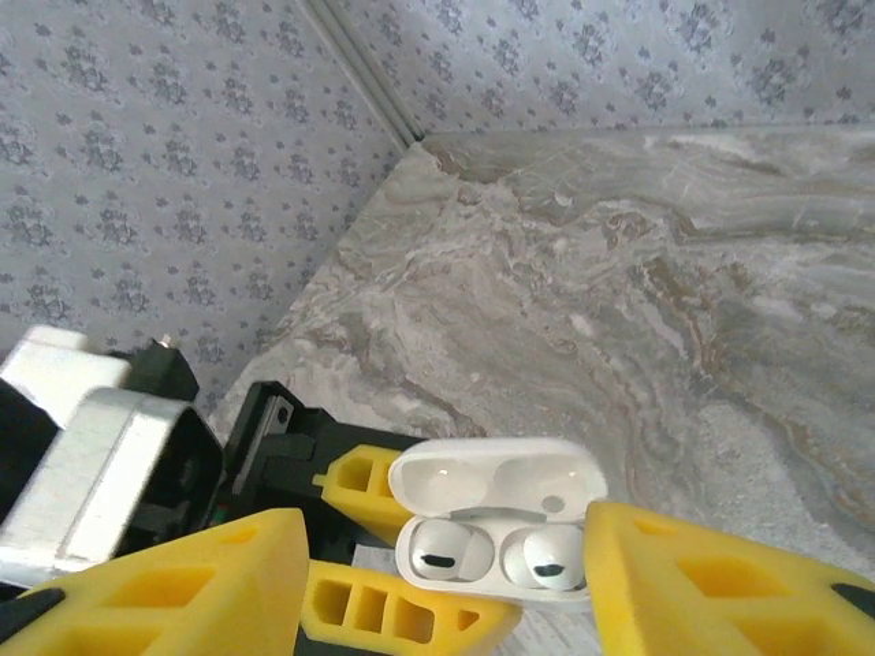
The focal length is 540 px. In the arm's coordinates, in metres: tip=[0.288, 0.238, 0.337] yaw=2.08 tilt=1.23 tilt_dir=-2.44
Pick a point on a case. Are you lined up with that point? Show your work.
Case: pixel (488, 563)
Spot straight below the gripper: (556, 606)
Offset right in the picture ≈ -0.016 m
Offset up in the picture ≈ 0.012 m
Picture right, in the arm's axes = (cos(yaw), sin(yaw)) = (cos(2.08), sin(2.08)) = (-0.487, 0.873)
Picture up, in the arm's axes = (-sin(yaw), cos(yaw)) = (-0.873, -0.487)
Move = offset right * picture right + offset up * picture up = -0.016 * (-0.487, 0.873) + 0.012 * (-0.873, -0.487) = (-0.003, -0.020) m
New position = tip + move = (0.288, 0.238) + (-0.003, -0.020) = (0.285, 0.218) m
Length of the move = sqrt((-0.003)^2 + (-0.020)^2) = 0.02022 m
Lined up (within 0.02 m)? 0.02022 >= 0.02, so no
